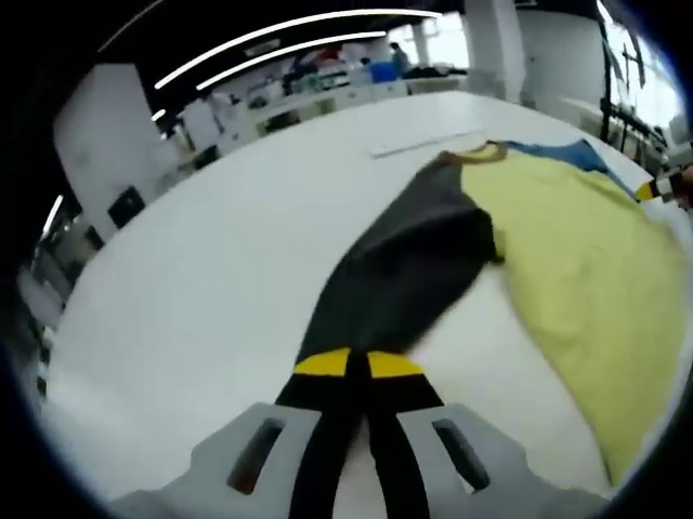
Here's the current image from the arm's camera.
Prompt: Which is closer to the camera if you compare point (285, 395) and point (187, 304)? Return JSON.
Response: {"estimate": "point (285, 395)"}

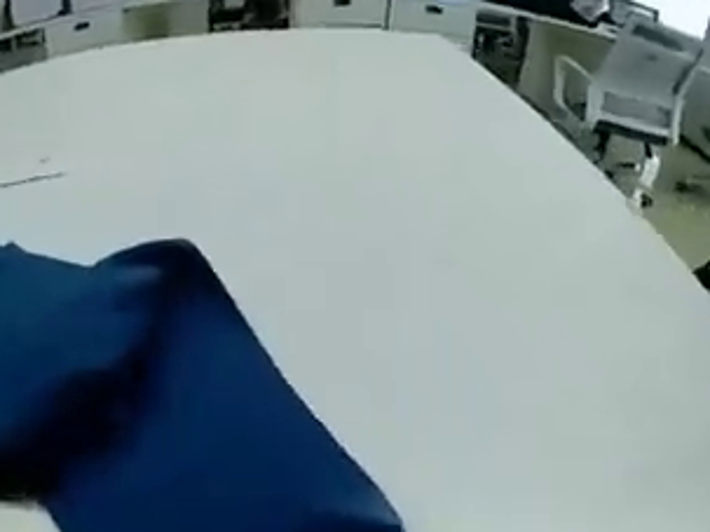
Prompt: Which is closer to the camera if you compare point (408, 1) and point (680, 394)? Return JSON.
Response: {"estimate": "point (680, 394)"}

